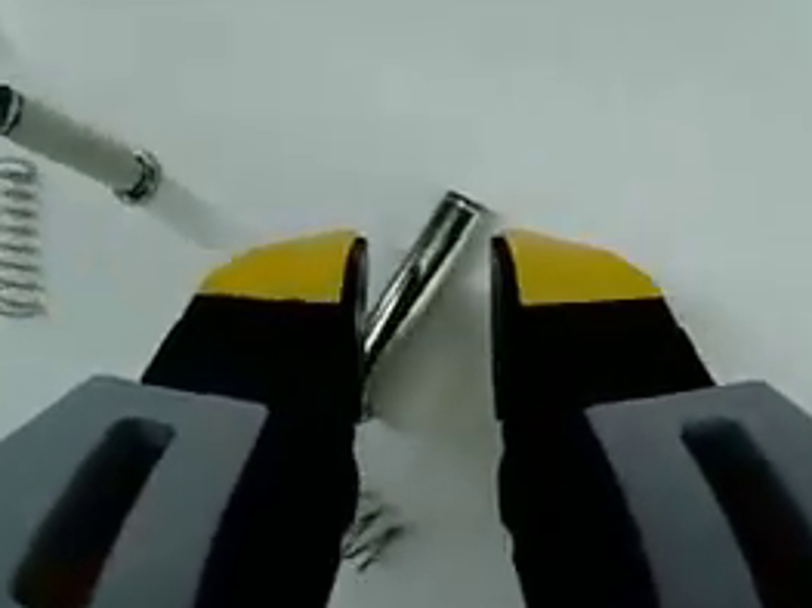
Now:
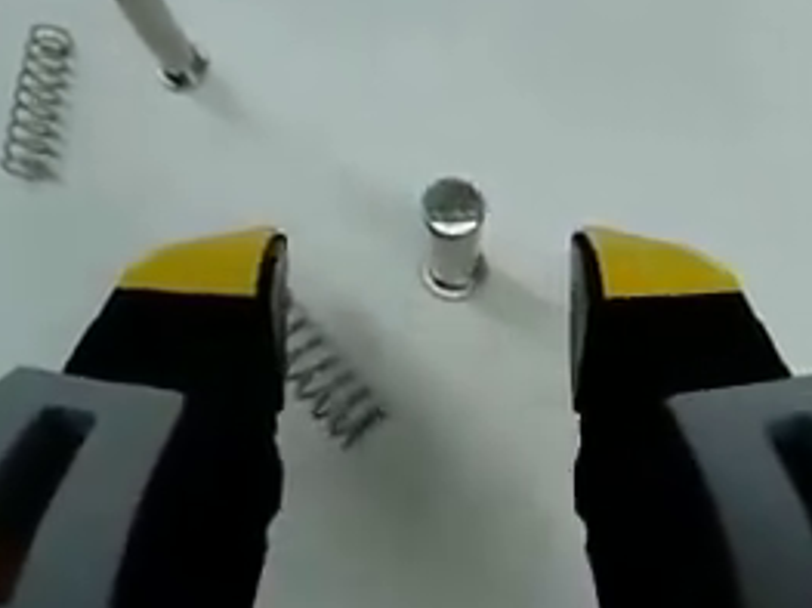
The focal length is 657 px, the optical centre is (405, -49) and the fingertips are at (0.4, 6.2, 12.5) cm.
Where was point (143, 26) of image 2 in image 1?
[71, 157]
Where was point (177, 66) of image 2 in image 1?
[127, 180]
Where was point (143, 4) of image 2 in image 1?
[61, 136]
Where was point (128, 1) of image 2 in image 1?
[38, 141]
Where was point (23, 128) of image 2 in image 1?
[3, 266]
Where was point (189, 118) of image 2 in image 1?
[148, 230]
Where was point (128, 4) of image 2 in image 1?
[34, 146]
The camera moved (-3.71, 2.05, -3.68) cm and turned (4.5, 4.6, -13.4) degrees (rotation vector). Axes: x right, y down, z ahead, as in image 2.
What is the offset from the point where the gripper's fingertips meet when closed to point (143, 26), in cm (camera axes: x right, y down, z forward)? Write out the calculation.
Same point in image 1: (71, 157)
Lens distortion: too large to triangulate
Depth ≈ 17.2 cm
Right of the camera ≈ -7.3 cm
Down from the camera ≈ 2.1 cm
From the fingertips = (right, down, depth) - fingertips = (-7.3, 2.1, 17.2) - (0.4, 6.2, 12.5) = (-7.7, -4.1, 4.7) cm
Is that point where the fingertips would close? no
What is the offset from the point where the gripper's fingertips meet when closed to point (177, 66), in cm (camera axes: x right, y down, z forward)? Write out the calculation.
Same point in image 1: (127, 180)
Lens distortion: too large to triangulate
Depth ≈ 18.9 cm
Right of the camera ≈ -6.9 cm
Down from the camera ≈ 3.5 cm
From the fingertips = (right, down, depth) - fingertips = (-6.9, 3.5, 18.9) - (0.4, 6.2, 12.5) = (-7.3, -2.7, 6.4) cm
Is that point where the fingertips would close? no
